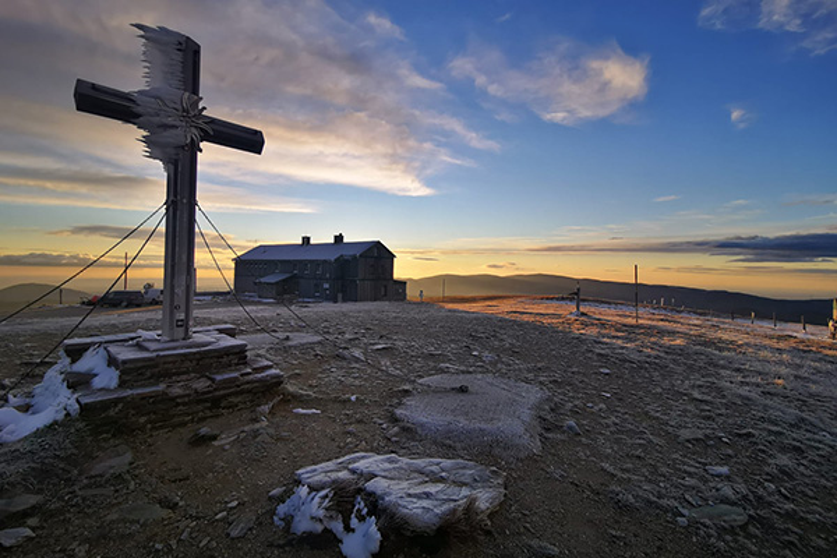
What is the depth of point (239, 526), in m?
3.300
